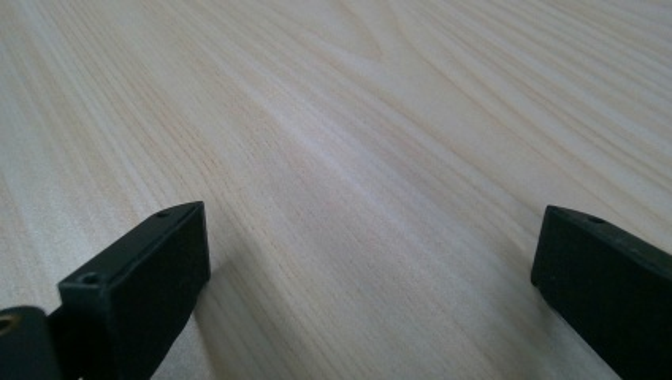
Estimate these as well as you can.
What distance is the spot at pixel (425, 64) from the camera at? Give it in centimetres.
Approx. 13.6 centimetres
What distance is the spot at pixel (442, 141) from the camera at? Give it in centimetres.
Approx. 11.9 centimetres
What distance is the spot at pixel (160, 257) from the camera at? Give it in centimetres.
Approx. 6.6 centimetres
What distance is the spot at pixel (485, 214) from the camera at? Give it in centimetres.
Approx. 10.7 centimetres
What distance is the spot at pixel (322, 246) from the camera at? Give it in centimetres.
Approx. 10.2 centimetres
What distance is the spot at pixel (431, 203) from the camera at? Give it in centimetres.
Approx. 10.8 centimetres
